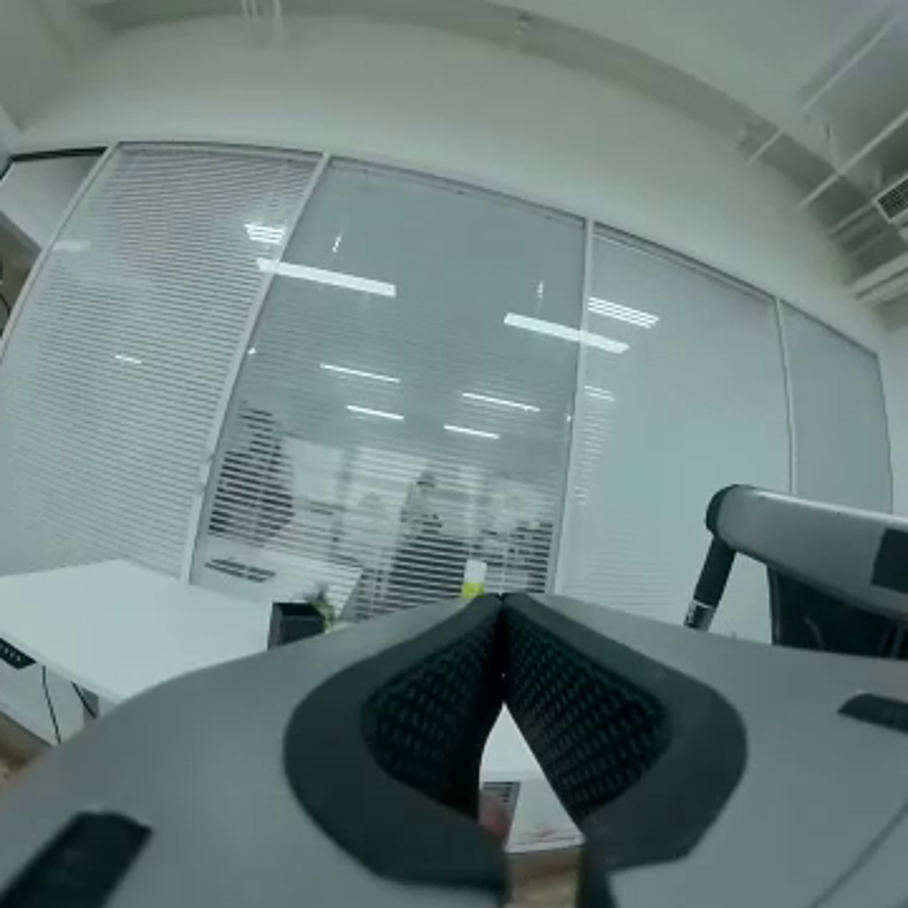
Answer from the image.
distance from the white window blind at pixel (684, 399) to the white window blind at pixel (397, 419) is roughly 41.3 inches
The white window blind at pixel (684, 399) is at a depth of 53.3 inches.
